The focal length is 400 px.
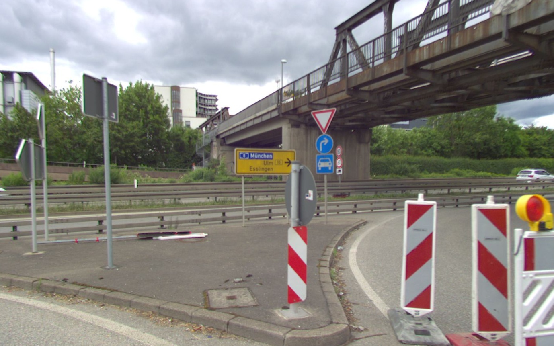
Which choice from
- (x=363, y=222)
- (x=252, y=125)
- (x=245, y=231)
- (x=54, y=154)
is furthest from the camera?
(x=54, y=154)

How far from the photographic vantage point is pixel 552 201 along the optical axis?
75.5ft

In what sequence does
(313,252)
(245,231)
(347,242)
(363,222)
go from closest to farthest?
(313,252), (347,242), (245,231), (363,222)

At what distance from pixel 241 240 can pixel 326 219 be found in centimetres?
642

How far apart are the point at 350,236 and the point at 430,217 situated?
6999mm

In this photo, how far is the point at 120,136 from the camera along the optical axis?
50008 millimetres

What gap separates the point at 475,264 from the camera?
7.17 metres

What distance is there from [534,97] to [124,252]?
22.1 m

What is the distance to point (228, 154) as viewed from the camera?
54.4m

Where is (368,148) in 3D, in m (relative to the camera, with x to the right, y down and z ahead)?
(8.20, -2.13, 36.40)

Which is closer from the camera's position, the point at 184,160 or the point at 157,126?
the point at 157,126

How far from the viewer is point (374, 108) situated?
25.0 metres

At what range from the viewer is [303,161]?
3.92 metres

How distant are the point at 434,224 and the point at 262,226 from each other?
333 inches

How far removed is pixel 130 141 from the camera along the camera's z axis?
47.8 meters

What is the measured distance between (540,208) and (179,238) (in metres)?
17.0

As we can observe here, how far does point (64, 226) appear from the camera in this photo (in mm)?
12936

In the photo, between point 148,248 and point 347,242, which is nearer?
point 148,248

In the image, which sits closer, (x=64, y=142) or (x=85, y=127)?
(x=64, y=142)

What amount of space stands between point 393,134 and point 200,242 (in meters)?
71.5

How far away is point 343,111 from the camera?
1121 inches

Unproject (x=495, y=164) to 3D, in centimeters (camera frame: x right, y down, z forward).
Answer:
(4150, -145, 7809)

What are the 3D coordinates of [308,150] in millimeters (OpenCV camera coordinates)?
(2630, -1780, 33553)
